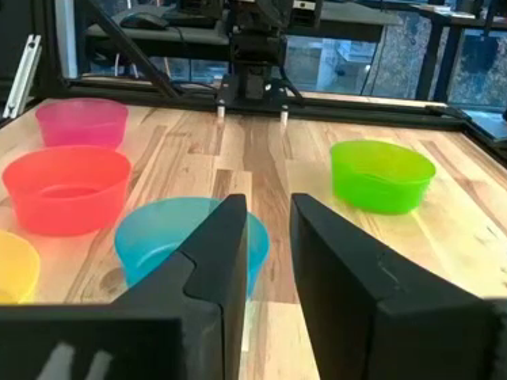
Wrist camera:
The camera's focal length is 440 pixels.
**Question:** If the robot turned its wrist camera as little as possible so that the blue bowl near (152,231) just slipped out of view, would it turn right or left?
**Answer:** right

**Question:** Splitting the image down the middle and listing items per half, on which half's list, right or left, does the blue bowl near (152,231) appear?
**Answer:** left

